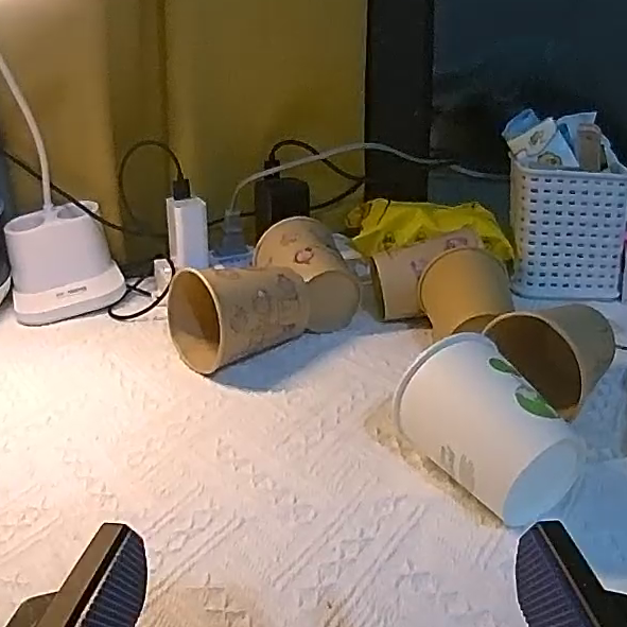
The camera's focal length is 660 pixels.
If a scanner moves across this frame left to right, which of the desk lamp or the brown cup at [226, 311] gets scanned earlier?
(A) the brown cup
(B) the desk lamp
B
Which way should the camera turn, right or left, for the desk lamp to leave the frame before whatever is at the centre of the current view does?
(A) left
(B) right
B
